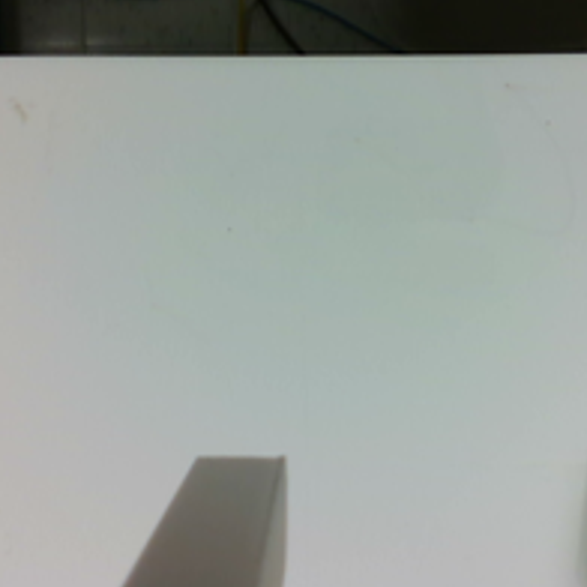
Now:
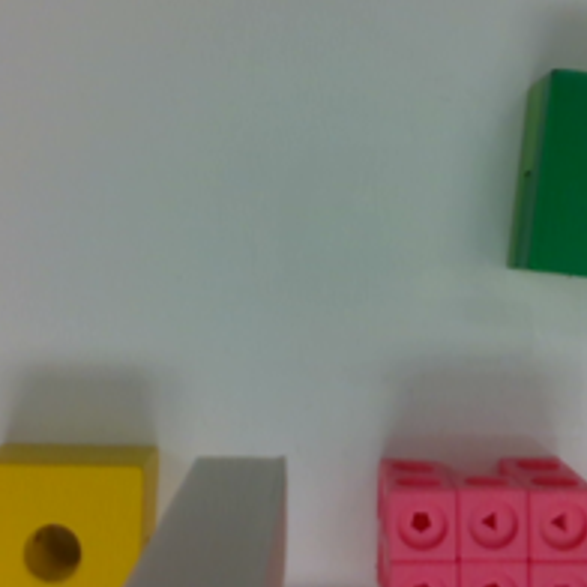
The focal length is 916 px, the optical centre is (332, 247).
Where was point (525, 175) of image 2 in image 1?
out of view
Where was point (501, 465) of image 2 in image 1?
out of view
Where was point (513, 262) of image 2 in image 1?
out of view
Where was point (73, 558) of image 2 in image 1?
out of view
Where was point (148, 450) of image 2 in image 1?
out of view
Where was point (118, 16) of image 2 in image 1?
[306, 421]
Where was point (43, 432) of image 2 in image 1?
out of view
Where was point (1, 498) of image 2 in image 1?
out of view
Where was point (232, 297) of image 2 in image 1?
out of view
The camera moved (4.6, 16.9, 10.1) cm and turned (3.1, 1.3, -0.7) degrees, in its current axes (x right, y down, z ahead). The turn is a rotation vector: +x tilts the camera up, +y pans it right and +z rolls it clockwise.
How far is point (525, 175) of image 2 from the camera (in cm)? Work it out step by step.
Match in image 1: out of view, so can't triangulate
Depth by eye ~ 27.8 cm
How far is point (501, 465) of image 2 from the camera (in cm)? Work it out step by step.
Match in image 1: out of view, so can't triangulate
Depth by eye ~ 28.0 cm
